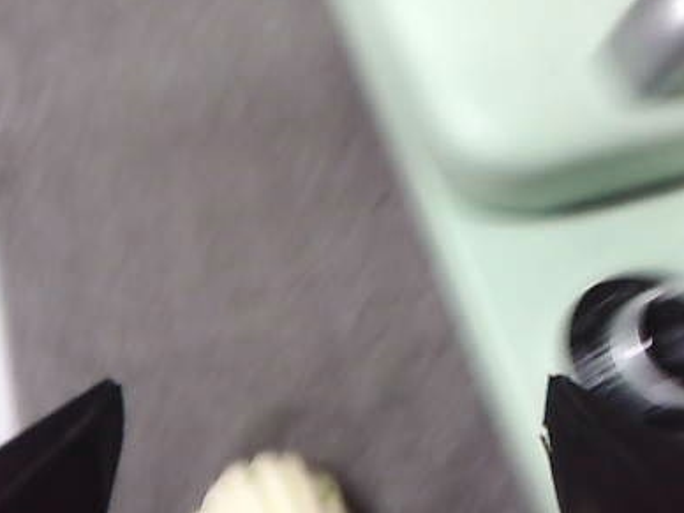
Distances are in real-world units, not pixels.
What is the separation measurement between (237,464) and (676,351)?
0.14m

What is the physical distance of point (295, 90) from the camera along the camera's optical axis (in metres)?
0.31

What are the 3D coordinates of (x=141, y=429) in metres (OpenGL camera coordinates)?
(-0.065, -0.056, -0.263)

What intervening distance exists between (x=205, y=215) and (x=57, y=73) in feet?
0.28

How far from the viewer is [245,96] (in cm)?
30.7

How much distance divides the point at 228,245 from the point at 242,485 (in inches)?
3.41

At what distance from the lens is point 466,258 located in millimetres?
229

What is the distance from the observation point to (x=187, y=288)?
280 millimetres

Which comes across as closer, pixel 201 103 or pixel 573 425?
pixel 573 425

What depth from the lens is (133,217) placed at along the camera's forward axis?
0.947 feet

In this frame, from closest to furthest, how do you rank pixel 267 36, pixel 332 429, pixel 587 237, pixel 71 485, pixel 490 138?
1. pixel 71 485
2. pixel 490 138
3. pixel 587 237
4. pixel 332 429
5. pixel 267 36

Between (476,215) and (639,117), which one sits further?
(476,215)

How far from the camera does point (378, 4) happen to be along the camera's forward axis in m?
0.23

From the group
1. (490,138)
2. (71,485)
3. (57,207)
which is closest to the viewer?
(71,485)

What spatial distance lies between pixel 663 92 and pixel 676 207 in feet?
0.14

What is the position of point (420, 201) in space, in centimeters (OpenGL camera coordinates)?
(2.4, 1.7, -24.4)

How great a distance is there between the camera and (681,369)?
200 mm

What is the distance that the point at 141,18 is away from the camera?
31.9 cm

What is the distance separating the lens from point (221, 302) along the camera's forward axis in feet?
0.91

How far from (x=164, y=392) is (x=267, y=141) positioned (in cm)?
10.0

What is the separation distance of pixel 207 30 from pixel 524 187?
162mm

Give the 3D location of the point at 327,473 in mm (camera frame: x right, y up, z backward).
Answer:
(-5, -70, -260)

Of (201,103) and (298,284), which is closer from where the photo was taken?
(298,284)
